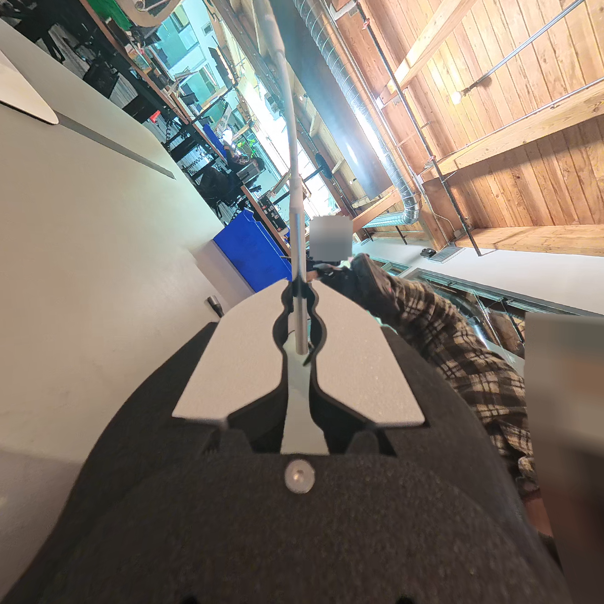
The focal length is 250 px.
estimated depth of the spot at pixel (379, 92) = 3.69 m.
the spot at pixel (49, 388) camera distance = 0.13 m.
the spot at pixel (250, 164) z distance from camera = 3.64 m.
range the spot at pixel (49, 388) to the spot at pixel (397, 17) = 4.59 m.
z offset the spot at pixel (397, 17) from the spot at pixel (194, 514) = 2.92 m.
